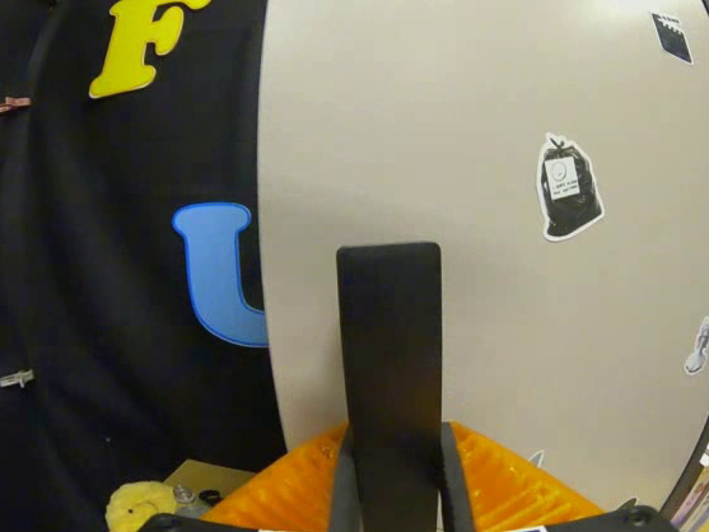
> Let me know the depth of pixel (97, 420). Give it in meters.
about 0.712 m
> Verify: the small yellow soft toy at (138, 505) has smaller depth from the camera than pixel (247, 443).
yes
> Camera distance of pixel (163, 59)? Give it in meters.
about 0.673 m
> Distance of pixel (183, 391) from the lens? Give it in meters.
about 0.723 m
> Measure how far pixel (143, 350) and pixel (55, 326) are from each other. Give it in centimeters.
about 22.4 cm
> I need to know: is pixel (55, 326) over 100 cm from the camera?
no
